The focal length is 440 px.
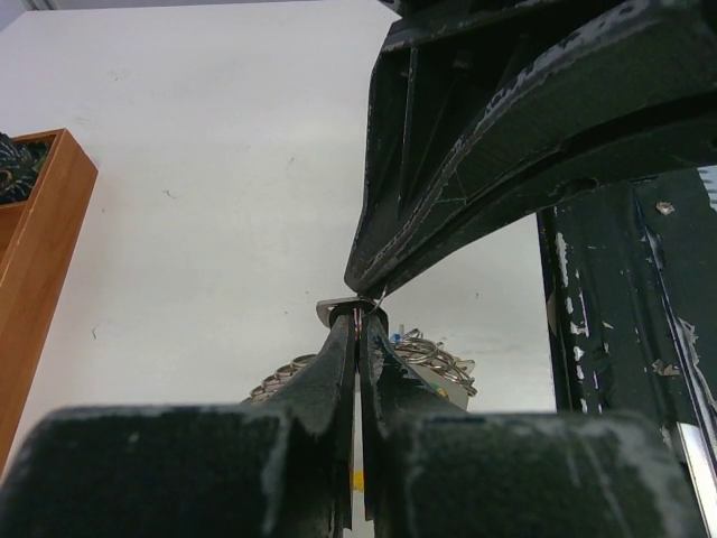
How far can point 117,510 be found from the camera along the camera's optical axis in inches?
1.15

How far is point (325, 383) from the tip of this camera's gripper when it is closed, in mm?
61

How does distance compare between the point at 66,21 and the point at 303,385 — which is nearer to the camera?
the point at 303,385

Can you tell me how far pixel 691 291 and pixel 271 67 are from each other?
44.9cm

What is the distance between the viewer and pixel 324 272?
316 mm

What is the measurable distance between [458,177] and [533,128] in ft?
0.072

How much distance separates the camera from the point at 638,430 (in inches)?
1.28

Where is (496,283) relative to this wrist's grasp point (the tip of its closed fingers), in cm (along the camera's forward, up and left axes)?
(14.8, 0.9, -9.2)

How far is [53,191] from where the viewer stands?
338 millimetres

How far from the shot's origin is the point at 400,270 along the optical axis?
0.450 feet

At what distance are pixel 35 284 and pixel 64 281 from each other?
0.031 m

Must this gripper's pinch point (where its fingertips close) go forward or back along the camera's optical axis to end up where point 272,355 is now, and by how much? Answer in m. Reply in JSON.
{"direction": "forward", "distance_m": 0.132}

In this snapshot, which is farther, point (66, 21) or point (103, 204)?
point (66, 21)

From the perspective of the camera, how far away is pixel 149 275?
32.9 cm

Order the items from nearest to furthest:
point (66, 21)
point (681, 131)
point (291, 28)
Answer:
point (681, 131)
point (291, 28)
point (66, 21)

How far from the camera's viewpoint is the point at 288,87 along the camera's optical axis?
462mm

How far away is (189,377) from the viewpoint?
0.277 m

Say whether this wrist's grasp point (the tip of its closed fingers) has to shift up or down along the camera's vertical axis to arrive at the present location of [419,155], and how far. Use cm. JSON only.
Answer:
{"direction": "up", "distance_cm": 5.2}

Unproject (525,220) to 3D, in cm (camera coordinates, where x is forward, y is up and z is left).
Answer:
(32.7, 3.6, -12.0)

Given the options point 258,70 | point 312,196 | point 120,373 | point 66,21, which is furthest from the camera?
point 66,21

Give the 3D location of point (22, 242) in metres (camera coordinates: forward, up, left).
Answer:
(0.298, 0.018, 0.236)

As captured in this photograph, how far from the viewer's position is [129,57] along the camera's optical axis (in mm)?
536

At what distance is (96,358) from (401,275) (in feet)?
0.828

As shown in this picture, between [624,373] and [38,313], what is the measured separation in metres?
0.382

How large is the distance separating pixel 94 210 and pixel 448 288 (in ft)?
1.017

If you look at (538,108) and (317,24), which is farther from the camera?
(317,24)

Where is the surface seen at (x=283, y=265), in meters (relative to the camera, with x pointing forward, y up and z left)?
(0.323, 0.002, 0.060)
